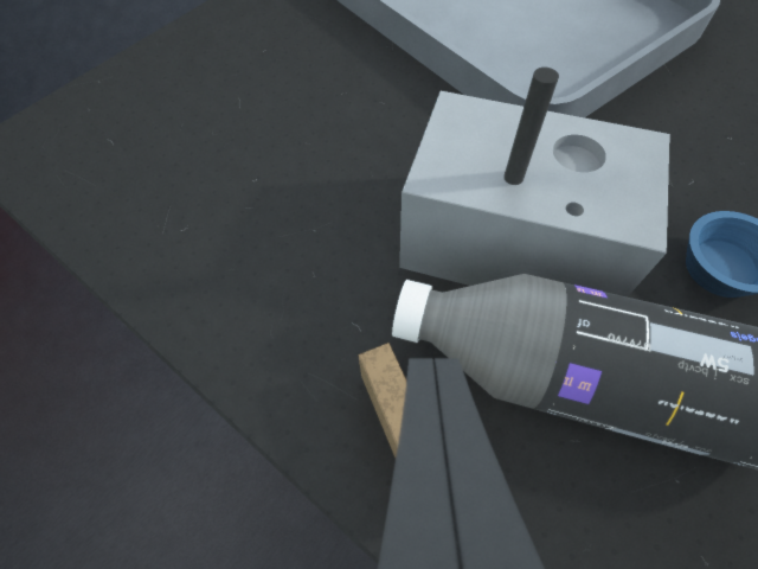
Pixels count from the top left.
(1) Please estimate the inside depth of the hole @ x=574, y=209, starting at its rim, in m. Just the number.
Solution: 0.006
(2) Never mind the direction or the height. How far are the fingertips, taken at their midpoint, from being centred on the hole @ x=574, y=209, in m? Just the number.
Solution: 0.125
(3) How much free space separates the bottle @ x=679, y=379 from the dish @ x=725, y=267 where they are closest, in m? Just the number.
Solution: 0.036
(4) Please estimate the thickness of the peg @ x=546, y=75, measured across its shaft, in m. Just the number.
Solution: 0.010
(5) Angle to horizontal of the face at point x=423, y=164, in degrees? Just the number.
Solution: 0
